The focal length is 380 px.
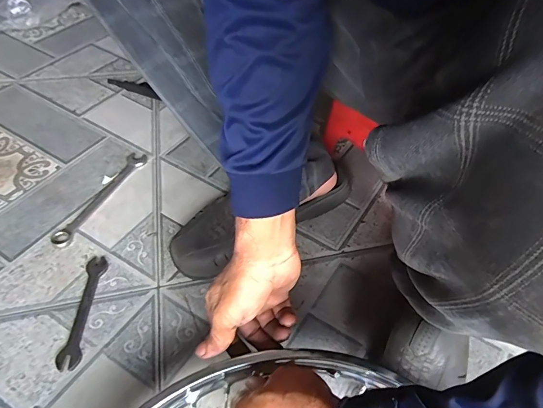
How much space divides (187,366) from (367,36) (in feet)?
1.323

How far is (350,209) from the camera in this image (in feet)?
1.966

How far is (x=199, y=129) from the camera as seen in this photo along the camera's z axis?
448mm

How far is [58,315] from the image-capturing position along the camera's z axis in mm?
513

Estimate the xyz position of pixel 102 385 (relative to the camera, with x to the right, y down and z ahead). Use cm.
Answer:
(-18.7, 20.6, 45.4)

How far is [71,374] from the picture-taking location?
0.462m

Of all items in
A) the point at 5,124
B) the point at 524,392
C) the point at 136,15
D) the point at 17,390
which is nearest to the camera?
the point at 524,392

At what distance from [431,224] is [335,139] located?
18.50 inches

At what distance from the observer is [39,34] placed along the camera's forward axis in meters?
0.931

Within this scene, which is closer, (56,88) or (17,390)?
(17,390)

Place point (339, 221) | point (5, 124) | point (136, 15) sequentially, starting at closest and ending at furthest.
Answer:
point (136, 15) → point (339, 221) → point (5, 124)

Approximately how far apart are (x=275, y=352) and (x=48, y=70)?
748 mm

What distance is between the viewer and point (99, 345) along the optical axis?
483mm

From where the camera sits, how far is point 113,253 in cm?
56.4

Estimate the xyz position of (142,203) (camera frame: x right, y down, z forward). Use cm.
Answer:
(-19.5, 0.1, 62.8)

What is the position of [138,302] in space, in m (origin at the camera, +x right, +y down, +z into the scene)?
(-0.167, 0.128, 0.515)

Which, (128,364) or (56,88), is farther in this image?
(56,88)

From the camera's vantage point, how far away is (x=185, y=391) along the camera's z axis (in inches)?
14.91

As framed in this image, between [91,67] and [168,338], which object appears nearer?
[168,338]

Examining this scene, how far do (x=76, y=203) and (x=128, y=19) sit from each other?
32.8 cm

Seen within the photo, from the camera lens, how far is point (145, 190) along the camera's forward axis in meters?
0.644

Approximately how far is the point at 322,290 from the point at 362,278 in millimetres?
60

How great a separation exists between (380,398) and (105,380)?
331mm
